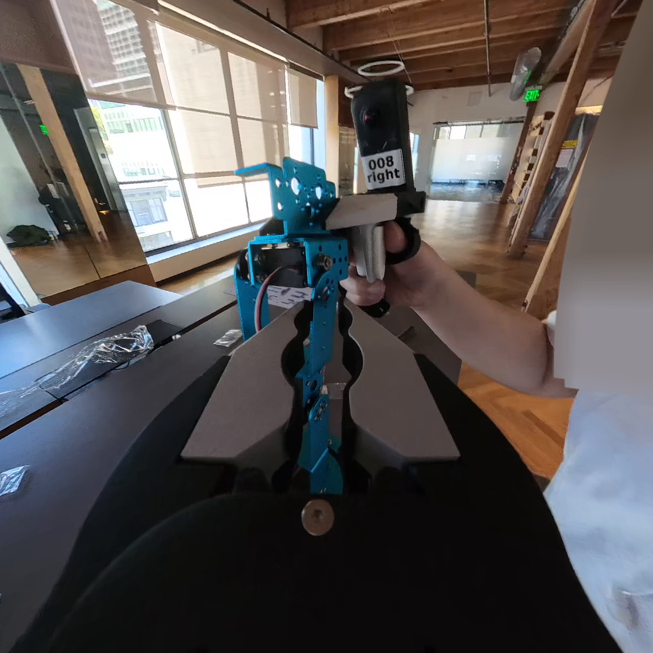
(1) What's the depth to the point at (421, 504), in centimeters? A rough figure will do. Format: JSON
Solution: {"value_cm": 5}
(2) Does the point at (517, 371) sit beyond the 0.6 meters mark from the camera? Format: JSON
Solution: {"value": false}
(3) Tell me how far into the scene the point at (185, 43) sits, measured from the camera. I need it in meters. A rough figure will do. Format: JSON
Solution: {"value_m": 3.37}
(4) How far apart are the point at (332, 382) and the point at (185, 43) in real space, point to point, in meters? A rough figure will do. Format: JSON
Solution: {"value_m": 4.91}
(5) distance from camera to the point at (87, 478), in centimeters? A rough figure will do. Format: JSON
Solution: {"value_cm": 35}
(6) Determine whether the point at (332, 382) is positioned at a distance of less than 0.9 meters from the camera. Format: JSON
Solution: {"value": true}
